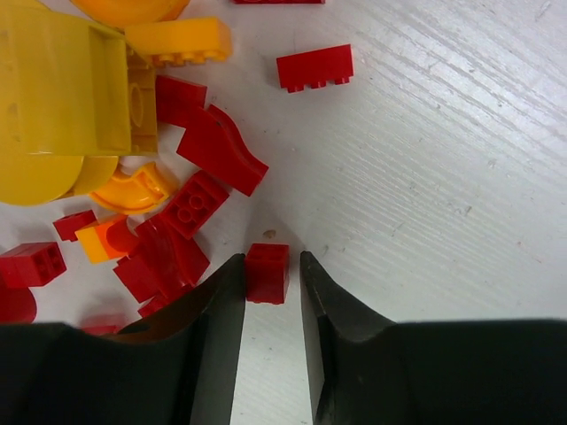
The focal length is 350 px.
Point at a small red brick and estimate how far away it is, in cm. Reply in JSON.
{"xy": [267, 273], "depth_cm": 13.8}
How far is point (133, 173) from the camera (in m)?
0.15
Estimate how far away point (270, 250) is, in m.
0.14
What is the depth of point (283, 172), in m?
0.14
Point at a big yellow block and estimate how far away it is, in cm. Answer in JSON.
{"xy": [62, 84], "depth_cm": 7.9}
